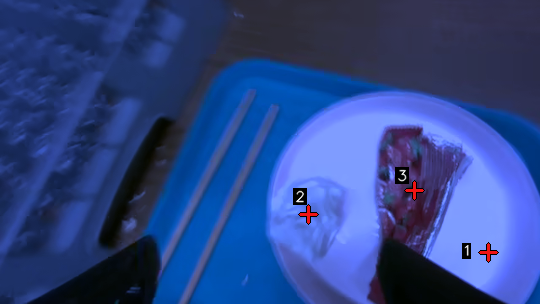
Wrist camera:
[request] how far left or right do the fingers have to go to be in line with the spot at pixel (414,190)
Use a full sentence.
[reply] Lining my fingers up with the spot at pixel (414,190) takes a sideways move of 110 mm to the right.
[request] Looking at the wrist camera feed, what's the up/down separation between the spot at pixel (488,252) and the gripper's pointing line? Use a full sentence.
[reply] According to the wrist camera, the spot at pixel (488,252) sits relative to the claw's center line at 71 mm down.
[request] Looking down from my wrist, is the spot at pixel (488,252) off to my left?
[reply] no
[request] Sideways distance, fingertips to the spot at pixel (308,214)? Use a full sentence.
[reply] The left/right displacement of the spot at pixel (308,214) relative to the tool tip is 34 mm to the right.
